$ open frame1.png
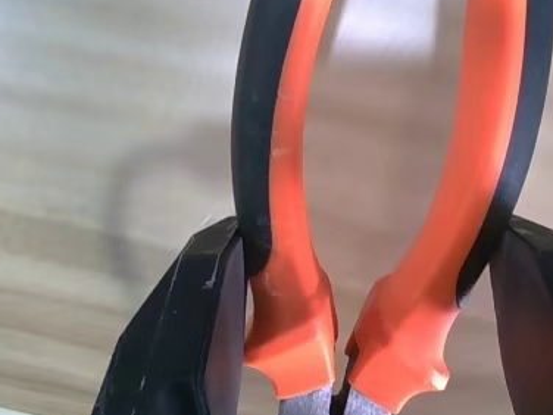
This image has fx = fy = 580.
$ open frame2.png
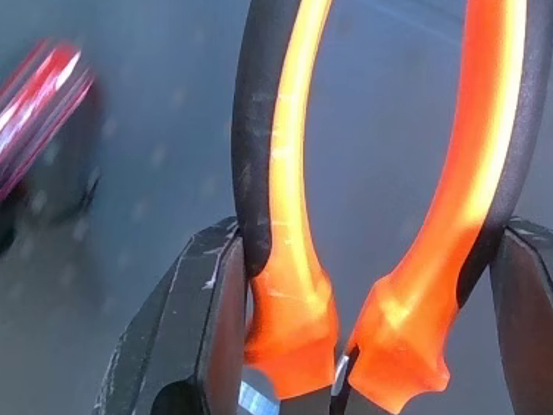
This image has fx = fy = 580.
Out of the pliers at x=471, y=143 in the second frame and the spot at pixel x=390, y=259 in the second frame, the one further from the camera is the spot at pixel x=390, y=259 in the second frame.
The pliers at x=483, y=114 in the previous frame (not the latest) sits four inches from the camera.
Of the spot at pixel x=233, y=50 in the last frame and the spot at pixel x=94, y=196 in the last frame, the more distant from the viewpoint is the spot at pixel x=94, y=196 in the last frame.
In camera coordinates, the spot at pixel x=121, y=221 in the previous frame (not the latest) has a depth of six inches.
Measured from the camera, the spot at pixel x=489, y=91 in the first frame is four inches away.
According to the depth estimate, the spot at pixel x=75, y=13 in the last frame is nine inches from the camera.
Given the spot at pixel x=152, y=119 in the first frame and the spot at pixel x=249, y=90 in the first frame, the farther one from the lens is the spot at pixel x=152, y=119 in the first frame.
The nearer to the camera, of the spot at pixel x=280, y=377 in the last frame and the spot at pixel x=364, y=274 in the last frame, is the spot at pixel x=280, y=377 in the last frame.
